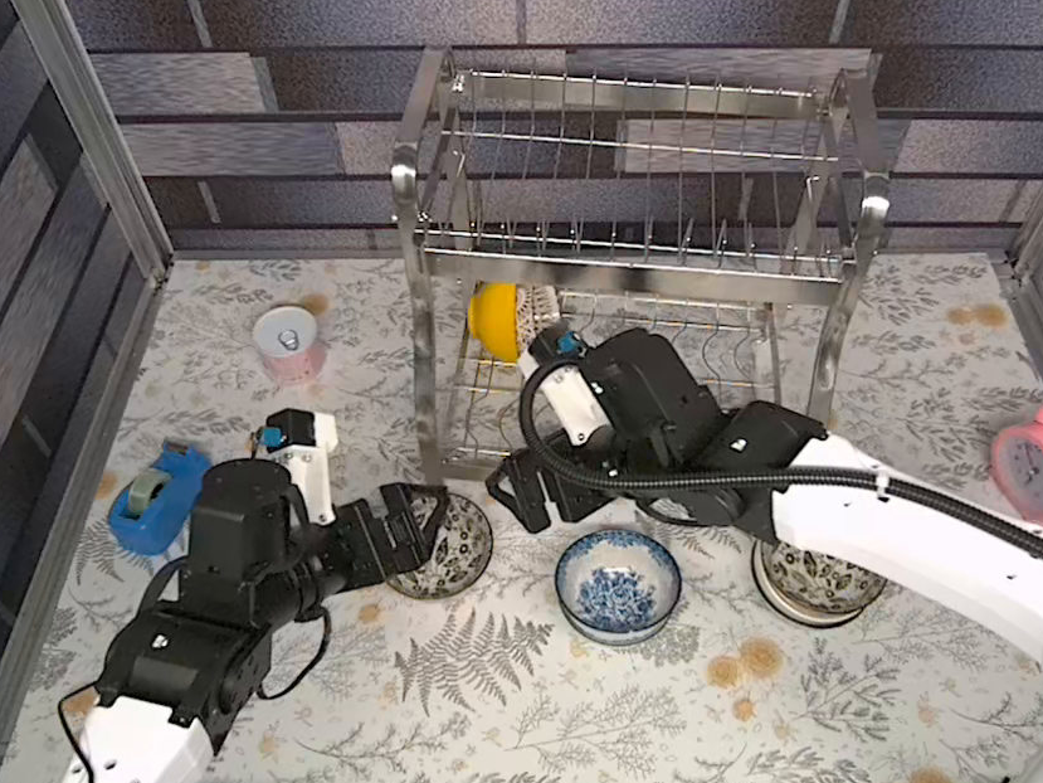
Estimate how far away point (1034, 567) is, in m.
0.48
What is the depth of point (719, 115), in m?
1.11
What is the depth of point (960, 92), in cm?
109.1
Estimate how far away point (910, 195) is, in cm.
121.3
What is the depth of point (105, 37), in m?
1.02
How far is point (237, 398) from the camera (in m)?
1.09
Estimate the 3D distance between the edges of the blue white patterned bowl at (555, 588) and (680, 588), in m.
0.12
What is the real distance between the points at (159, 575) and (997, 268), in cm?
110.0
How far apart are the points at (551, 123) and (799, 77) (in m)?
0.30
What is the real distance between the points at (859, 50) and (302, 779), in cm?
95.7
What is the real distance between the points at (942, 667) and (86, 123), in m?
1.11
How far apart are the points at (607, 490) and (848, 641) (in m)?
0.37
